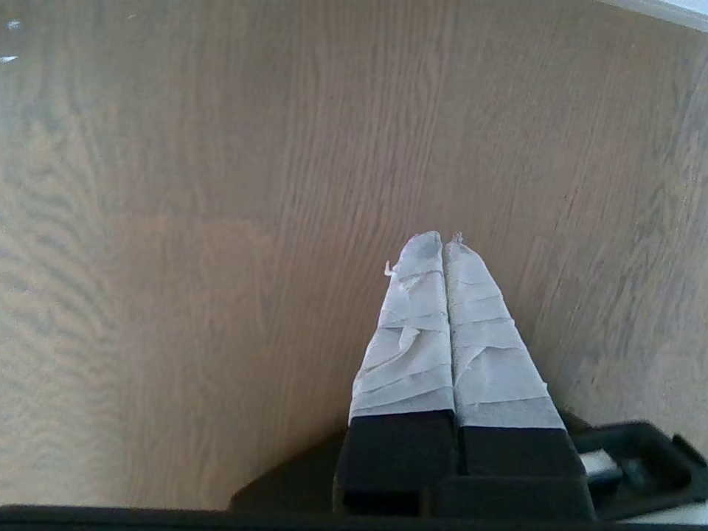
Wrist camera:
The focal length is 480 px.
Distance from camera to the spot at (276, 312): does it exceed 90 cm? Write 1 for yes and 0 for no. 0
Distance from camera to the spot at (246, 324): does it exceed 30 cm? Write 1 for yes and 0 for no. 1
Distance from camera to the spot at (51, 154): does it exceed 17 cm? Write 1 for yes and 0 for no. 1
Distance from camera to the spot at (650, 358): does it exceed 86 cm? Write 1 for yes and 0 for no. 0
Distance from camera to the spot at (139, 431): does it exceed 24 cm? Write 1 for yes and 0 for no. 1
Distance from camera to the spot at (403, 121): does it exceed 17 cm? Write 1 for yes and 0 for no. 1
